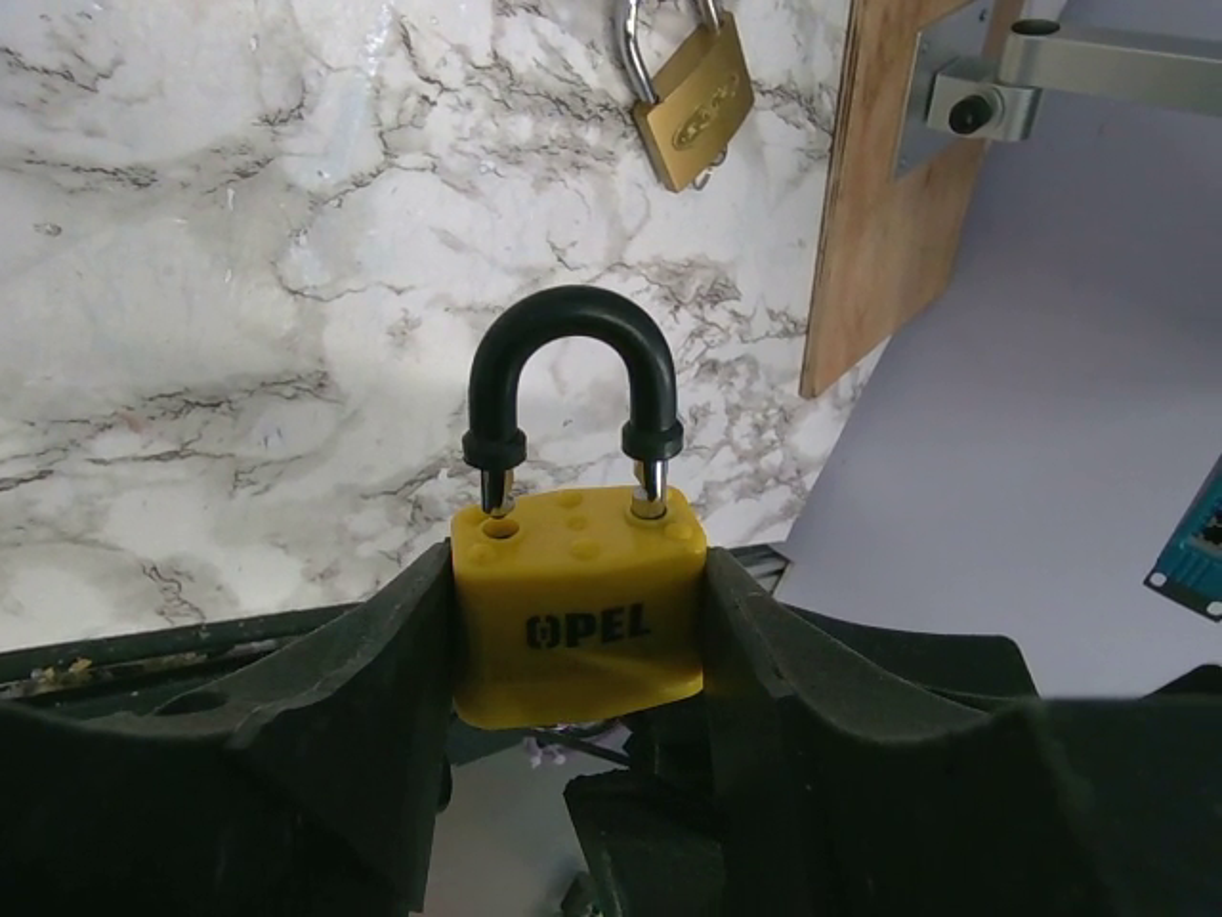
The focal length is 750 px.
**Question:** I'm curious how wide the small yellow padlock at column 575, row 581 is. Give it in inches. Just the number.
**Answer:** 1.6

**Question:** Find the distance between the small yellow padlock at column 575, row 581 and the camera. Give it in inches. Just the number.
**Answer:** 4.9

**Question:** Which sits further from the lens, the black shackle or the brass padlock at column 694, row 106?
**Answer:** brass padlock

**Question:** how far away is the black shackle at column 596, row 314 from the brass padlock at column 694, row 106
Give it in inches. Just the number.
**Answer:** 11.1

